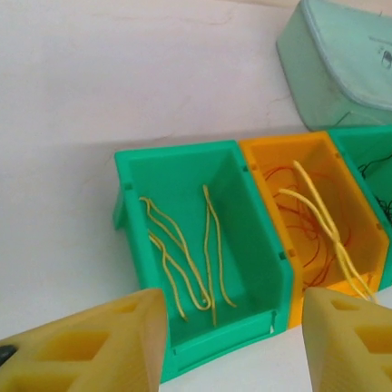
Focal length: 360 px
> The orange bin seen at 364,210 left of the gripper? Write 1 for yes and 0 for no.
0
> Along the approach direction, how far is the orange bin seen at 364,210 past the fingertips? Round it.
0.25 metres
